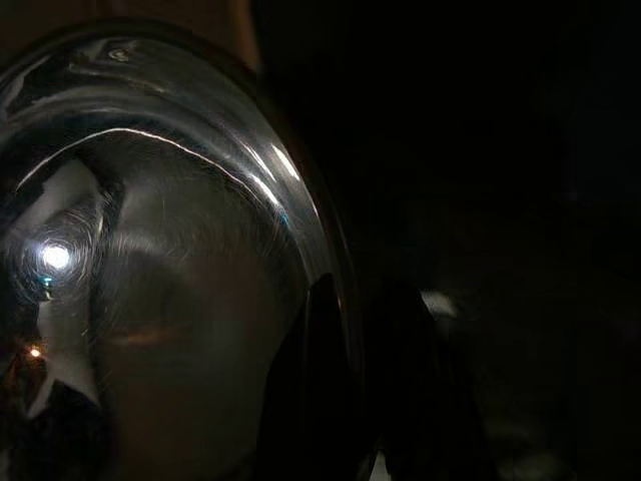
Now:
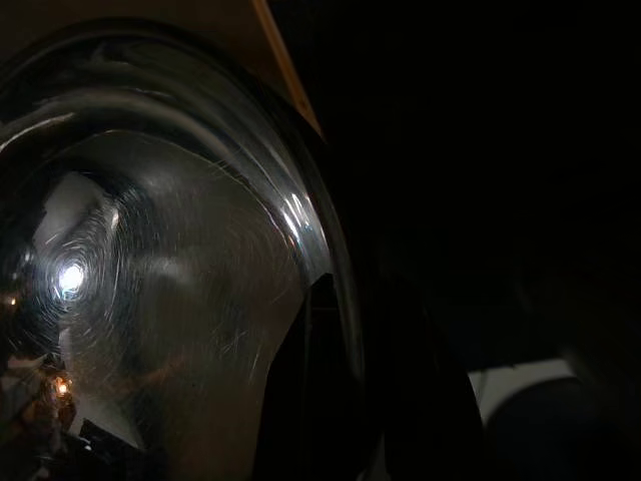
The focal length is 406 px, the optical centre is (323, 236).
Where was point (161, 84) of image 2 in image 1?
moved
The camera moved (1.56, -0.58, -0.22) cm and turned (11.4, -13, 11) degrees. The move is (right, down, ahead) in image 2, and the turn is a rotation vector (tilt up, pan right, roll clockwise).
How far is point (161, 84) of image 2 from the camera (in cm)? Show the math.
In image 1: it moved, so can't triangulate
Estimated depth ≈ 12.5 cm
